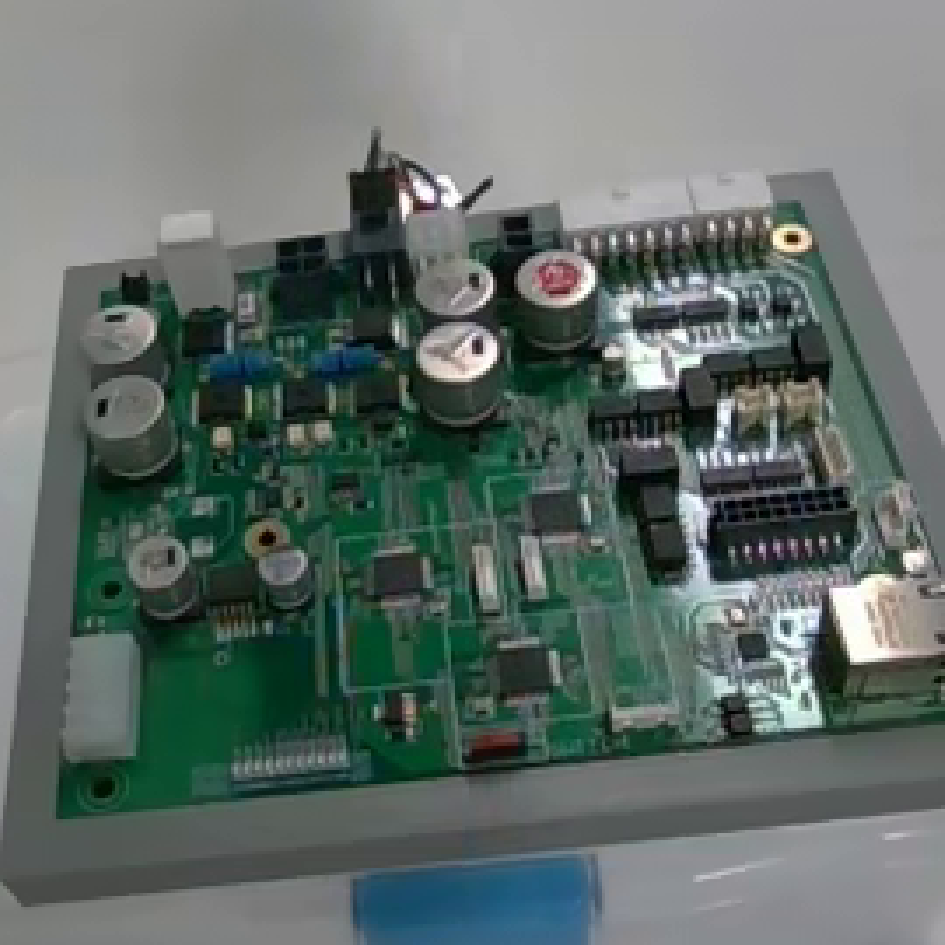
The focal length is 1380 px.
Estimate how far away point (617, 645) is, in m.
0.262
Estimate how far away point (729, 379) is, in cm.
29.6
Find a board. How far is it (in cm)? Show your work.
Pixel: (519, 589)
Edges: (79, 543), (893, 456)
Size in pixels = sqrt((893 - 79)^2 + (543 - 456)^2) = 819 px
Physical size ≈ 17.0 cm
Distance from the camera = focal length * physical size / size in pixels = 1380 * 17.0 / 819 = 28.6 cm
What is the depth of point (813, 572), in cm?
26.7
